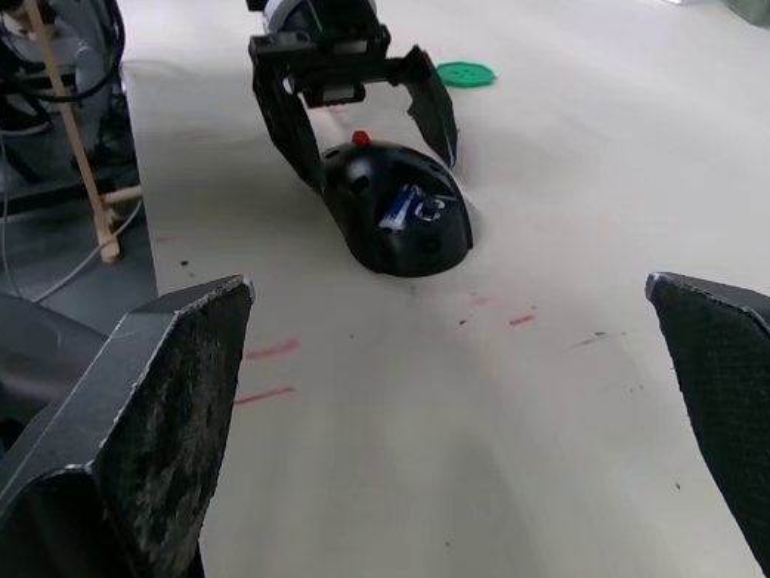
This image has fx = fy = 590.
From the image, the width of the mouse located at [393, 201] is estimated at two inches.
